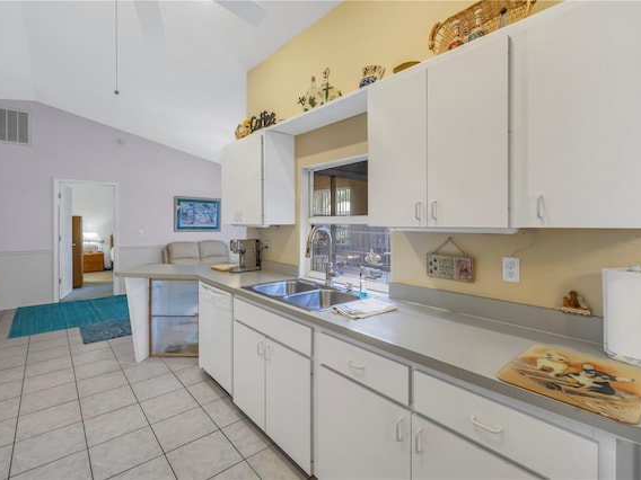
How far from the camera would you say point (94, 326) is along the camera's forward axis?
411 cm

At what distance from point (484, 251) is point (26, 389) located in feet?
11.6

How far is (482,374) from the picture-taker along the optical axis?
0.99 metres

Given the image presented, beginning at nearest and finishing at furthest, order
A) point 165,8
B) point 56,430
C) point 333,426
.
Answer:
point 333,426
point 56,430
point 165,8

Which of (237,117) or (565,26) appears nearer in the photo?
(565,26)

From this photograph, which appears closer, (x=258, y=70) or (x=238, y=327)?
(x=238, y=327)

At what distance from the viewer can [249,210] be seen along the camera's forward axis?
2.71 m

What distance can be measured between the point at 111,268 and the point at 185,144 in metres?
4.63

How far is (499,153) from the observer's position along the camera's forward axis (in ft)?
4.06

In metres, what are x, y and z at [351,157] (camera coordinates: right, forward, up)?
(0.21, 2.27, 0.58)

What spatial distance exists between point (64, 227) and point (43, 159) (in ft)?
3.81

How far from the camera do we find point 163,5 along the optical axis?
2.45m

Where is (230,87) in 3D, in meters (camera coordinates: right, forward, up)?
(-1.04, 3.67, 1.77)

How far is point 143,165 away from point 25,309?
305 cm

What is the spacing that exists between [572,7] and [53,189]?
6601 mm

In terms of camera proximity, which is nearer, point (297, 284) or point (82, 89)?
point (297, 284)

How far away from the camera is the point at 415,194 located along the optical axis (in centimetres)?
150

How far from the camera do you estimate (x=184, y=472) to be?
1742mm

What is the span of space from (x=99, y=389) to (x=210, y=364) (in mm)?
933

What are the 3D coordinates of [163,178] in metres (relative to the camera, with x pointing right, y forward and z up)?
(-3.17, 6.35, 1.24)

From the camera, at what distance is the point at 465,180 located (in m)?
1.33

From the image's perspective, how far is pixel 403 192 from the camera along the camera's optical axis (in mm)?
1544

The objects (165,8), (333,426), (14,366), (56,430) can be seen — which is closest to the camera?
(333,426)
